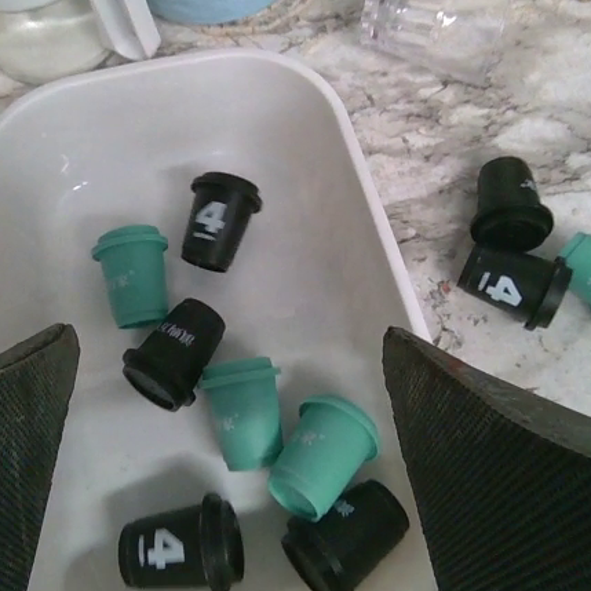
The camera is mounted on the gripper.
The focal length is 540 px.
<question>Where does the white storage basket seen at column 42, row 160 sit, left or right, with respect to the gripper?</question>
<answer>Pretty sure it's left.</answer>
<question>Along the approach vector, what's the offset from the TCP to the white storage basket seen at column 42, row 160?</question>
<answer>Around 12.7 cm to go.</answer>
